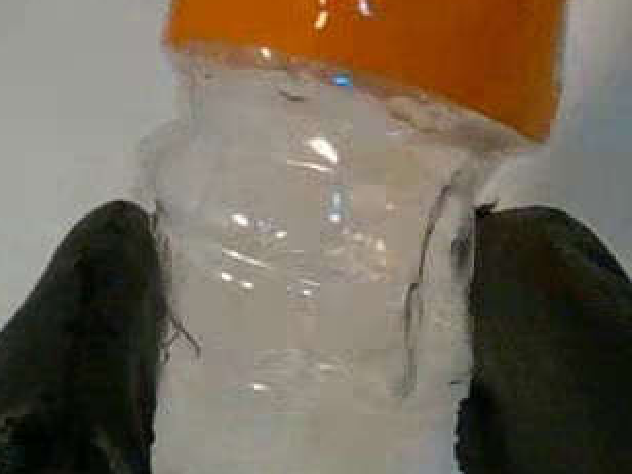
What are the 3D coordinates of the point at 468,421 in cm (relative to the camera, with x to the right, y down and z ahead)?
(1.6, 1.9, 9.0)

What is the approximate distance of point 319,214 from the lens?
8.8 cm

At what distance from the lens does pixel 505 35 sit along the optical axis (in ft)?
0.273

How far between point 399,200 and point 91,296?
33 mm

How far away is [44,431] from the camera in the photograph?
66 millimetres

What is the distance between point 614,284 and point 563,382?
0.012m

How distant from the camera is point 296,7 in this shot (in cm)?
8.2

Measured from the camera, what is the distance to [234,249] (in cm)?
9.1

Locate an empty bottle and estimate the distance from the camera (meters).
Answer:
(388, 83), 0.082 meters

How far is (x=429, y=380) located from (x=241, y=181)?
1.18 inches

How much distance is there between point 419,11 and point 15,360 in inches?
1.96

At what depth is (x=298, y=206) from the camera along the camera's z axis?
88mm

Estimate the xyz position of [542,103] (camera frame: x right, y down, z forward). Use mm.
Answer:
(23, -14, 88)

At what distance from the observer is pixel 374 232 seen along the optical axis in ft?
0.289

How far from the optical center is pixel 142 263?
88 millimetres
